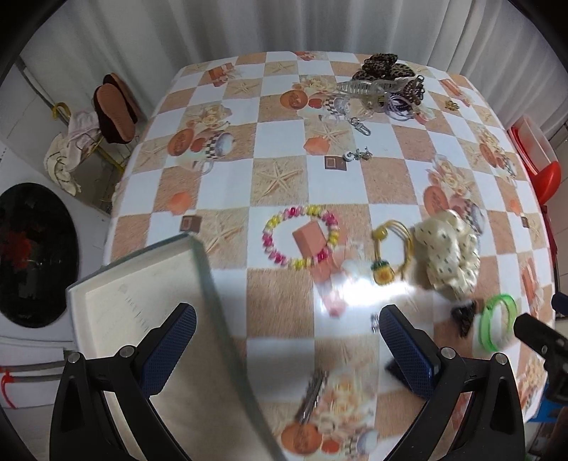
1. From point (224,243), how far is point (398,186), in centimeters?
Roughly 20.6 cm.
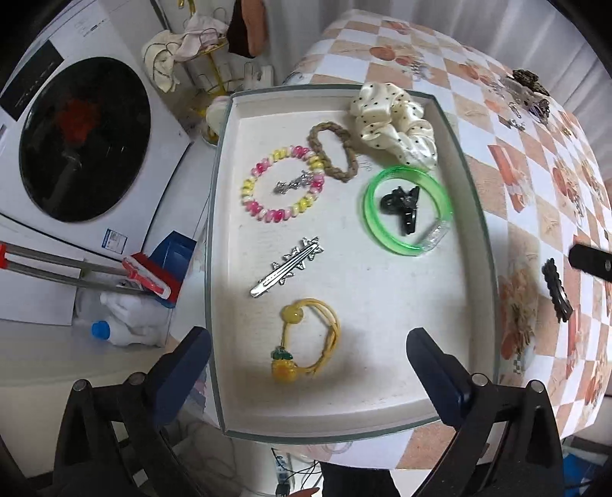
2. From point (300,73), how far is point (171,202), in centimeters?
Roughly 81.7 cm.
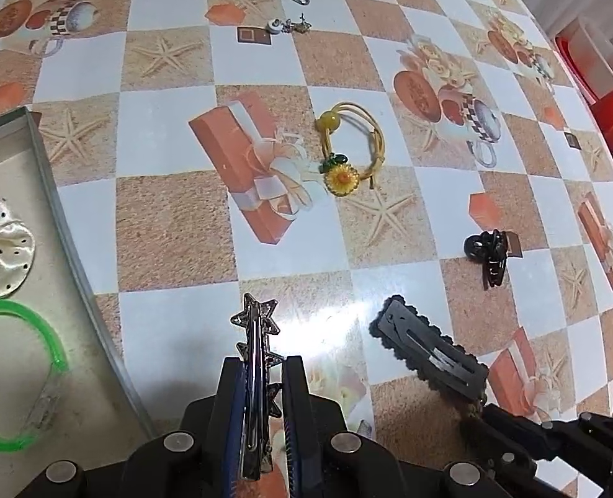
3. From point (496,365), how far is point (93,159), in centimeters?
Roughly 28.9 cm.
